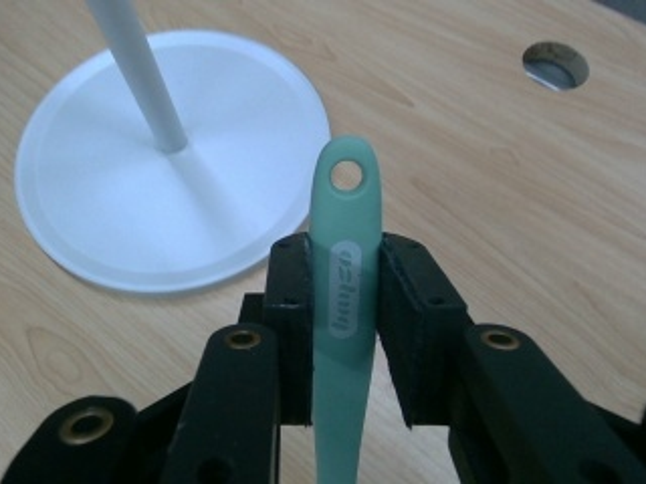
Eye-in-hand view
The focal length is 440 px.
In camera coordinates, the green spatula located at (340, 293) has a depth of 105 millimetres.
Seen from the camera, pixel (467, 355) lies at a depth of 70 millimetres.
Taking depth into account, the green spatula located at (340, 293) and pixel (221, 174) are 200 millimetres apart.
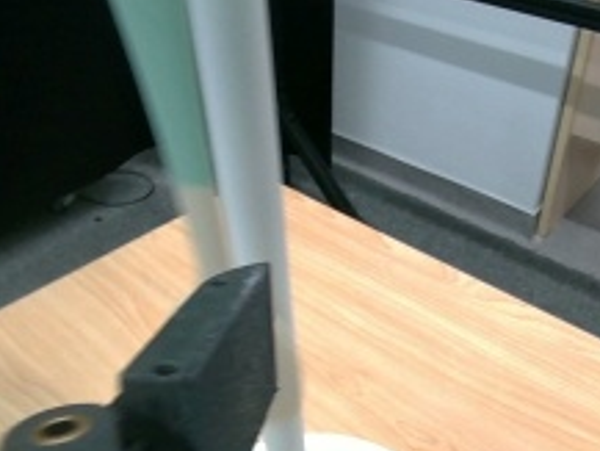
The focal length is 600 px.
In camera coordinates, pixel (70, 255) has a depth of 1671 millimetres.
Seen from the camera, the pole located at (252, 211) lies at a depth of 185 millimetres.
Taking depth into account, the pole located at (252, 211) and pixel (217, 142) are 23 millimetres apart.
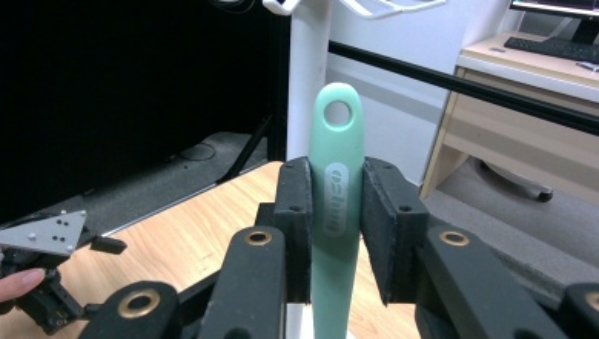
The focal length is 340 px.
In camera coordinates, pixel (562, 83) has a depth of 1064 millimetres.
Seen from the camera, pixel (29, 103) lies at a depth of 1162 millimetres.
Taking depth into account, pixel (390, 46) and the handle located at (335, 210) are 1518 millimetres apart.
